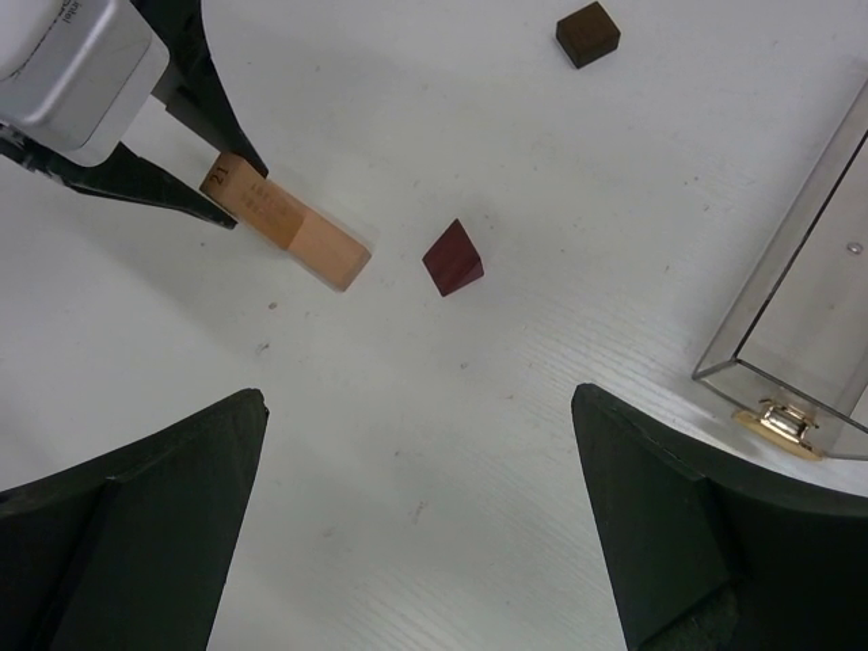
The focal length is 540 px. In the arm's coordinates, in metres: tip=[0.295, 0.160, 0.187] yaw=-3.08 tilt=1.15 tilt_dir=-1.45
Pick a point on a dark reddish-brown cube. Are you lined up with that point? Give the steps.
Dark reddish-brown cube: pixel (453, 263)
Spot straight below the gripper: (473, 439)
Offset right in the picture ≈ -0.007 m
Offset up in the picture ≈ 0.100 m
Picture right, in the arm's axes = (cos(yaw), sin(yaw)) = (cos(-3.08), sin(-3.08)) = (-0.998, -0.062)
Picture up, in the arm's axes = (-sin(yaw), cos(yaw)) = (0.062, -0.998)
Move = offset right × picture right + offset up × picture up = -0.007 × (-0.998, -0.062) + 0.100 × (0.062, -0.998) = (0.013, -0.099) m
Goal = tip + move = (0.295, 0.160) + (0.013, -0.099) = (0.308, 0.061) m
Length of the move = √(0.013² + (-0.099)²) = 0.100 m
Lined up (within 0.02 m)? 0.100 ≥ 0.02, so no
